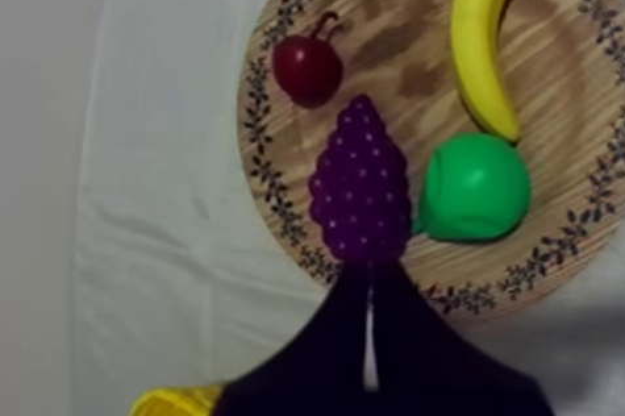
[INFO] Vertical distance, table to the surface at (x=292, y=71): 1.8 inches
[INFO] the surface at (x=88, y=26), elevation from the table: 0.6 inches
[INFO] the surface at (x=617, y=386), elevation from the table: 0.0 inches
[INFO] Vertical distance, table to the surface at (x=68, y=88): 1.1 inches
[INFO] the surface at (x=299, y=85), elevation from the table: 1.5 inches
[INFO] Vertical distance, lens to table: 14.4 inches
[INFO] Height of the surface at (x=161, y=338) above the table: 0.0 inches
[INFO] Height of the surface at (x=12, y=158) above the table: 3.6 inches
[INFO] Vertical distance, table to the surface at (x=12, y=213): 3.4 inches
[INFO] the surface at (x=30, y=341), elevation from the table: 2.4 inches
